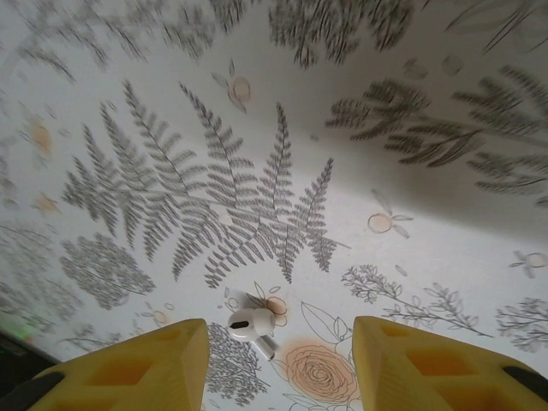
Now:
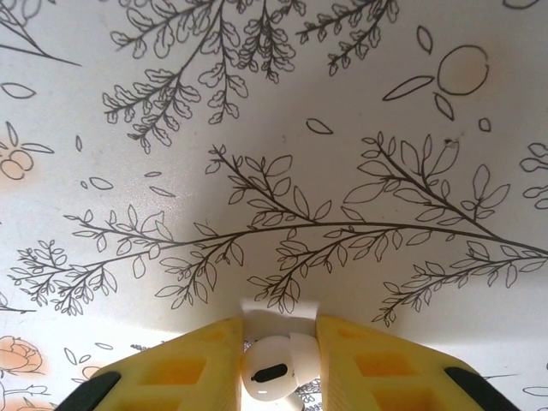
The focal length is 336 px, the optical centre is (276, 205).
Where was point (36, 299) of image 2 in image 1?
[502, 330]
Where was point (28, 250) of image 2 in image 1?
[535, 300]
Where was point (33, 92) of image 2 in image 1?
out of view
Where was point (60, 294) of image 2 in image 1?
[529, 334]
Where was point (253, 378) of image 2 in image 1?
moved
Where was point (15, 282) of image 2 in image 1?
[498, 315]
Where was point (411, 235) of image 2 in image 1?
out of view
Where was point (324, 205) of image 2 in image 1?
out of view
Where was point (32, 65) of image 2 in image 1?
out of view
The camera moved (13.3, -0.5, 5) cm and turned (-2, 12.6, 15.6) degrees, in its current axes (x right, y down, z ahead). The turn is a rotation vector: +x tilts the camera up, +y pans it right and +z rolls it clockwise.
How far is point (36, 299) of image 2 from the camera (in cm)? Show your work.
Match in image 1: (502, 330)
Lens distortion: small
Corrected for the turn = (502, 330) rotated by (2, -12.6, -15.6) degrees = (426, 256)
Parallax in x = 426 − 36 = 390 px
Pixels from centre = 426 − 276 = 150 px
Depth = (focal length × move right − pixels from centre × move ahead) / parallax = (336 × 13.3 − 150 × 5) / 390 = (4468.8 − 750) / 390 = 3718.8 / 390 = 9.5 cm
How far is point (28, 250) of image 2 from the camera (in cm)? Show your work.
Match in image 1: (535, 300)
Lens distortion: small
Corrected for the turn = (535, 300) rotated by (2, -12.6, -15.6) degrees = (444, 222)
Parallax in x = 444 − 28 = 416 px
Pixels from centre = 444 − 276 = 168 px
Depth = (focal length × move right − pixels from centre × move ahead) / parallax = (336 × 13.3 − 168 × 5) / 416 = (4468.8 − 840) / 416 = 3628.8 / 416 = 8.7 cm
